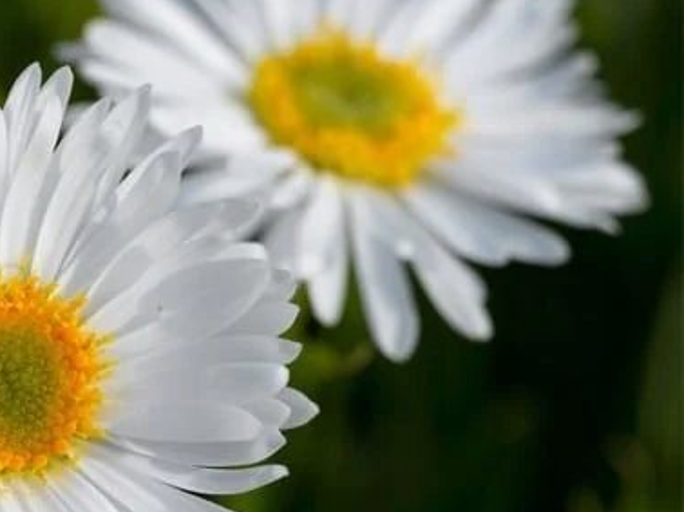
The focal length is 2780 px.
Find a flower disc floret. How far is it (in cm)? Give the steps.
Pixel: (351, 109)
Opposite edges: (254, 76), (446, 143)
Size in pixels = √((446 - 254)² + (143 - 76)²) = 203 px
Actual size ≈ 1.2 cm
Depth = focal length · actual size / size in pixels = 2780 · 1.2 / 203 = 16.4 cm
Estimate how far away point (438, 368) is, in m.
0.193
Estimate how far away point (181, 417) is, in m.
0.133
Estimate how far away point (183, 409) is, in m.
0.133
